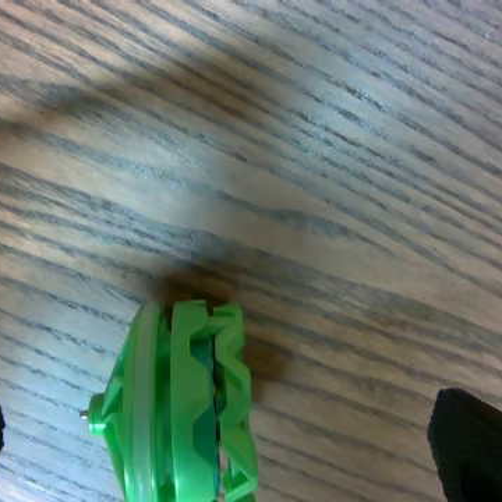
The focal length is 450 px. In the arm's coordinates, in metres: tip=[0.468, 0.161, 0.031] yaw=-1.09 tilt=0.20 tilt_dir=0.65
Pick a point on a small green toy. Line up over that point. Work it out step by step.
Small green toy: at (172, 409)
Spot straight below the gripper: (208, 415)
Gap right in the picture ≈ -0.006 m
Gap up in the picture ≈ 0.008 m
Picture right, in the arm's axes = (cos(yaw), sin(yaw)) = (cos(-1.09), sin(-1.09)) = (0.462, -0.887)
Picture up, in the arm's axes = (-sin(yaw), cos(yaw)) = (0.887, 0.462)
Move = gap right × picture right + gap up × picture up = -0.006 × (0.462, -0.887) + 0.008 × (0.887, 0.462) = (0.004, 0.009) m
Target = tip + move = (0.468, 0.161) + (0.004, 0.009) = (0.472, 0.170) m
Length of the move = √(0.004² + 0.009²) = 0.010 m
Already lined up (within 0.02 m)? 0.010 < 0.02, so yes
